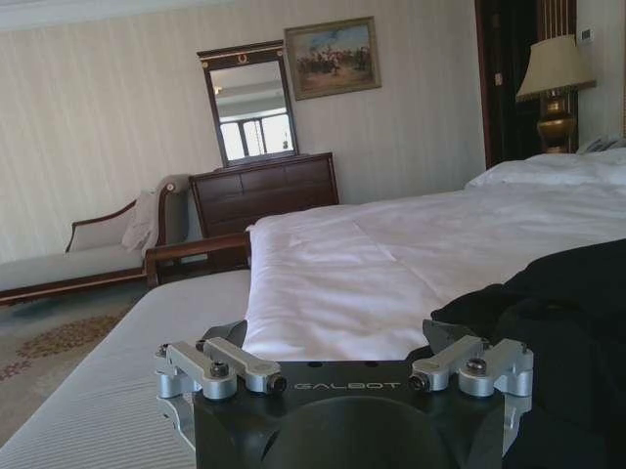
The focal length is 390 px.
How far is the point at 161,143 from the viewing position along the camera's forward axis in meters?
3.434

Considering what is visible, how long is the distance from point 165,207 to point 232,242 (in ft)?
4.626

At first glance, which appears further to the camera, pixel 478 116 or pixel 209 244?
pixel 478 116

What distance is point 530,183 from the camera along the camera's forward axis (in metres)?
1.550

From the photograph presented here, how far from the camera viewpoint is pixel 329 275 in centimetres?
79.3

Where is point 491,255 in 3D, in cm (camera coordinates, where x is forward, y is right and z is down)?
(73.2, 33.6, 2.9)

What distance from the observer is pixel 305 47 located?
11.173ft

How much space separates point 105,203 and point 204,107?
4.107 ft

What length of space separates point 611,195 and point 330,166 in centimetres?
229.2

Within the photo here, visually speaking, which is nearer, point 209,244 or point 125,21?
point 209,244

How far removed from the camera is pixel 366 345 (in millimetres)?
462

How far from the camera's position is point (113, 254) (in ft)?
9.785

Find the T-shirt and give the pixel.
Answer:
(558, 322)

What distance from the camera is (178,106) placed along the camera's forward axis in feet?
11.127

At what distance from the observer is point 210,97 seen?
131.02 inches

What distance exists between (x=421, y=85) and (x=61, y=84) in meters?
3.171

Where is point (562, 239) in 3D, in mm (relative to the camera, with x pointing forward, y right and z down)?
(761, 492, -1)

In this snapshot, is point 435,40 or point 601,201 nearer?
point 601,201
